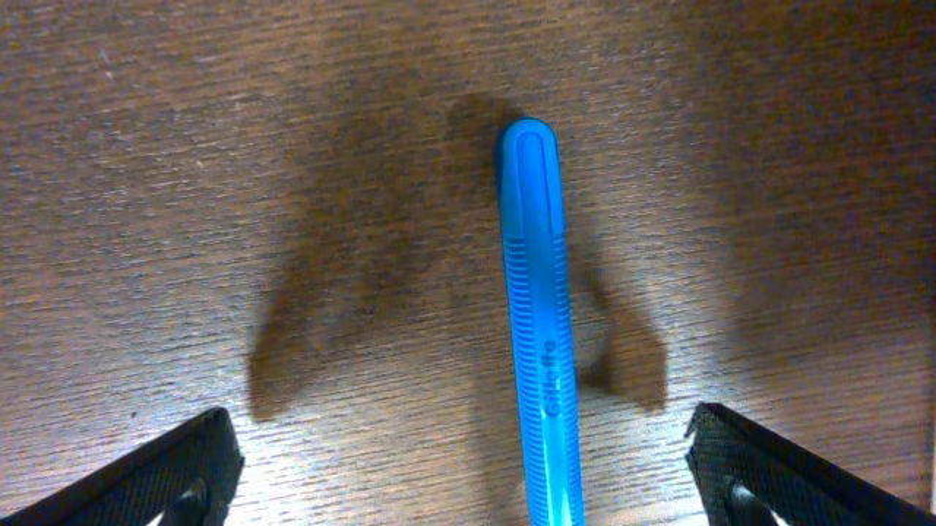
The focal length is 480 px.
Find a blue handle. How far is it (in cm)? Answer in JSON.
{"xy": [536, 322], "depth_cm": 8.4}
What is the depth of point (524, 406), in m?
0.090
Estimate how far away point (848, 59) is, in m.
0.086
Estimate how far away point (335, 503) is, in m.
0.111
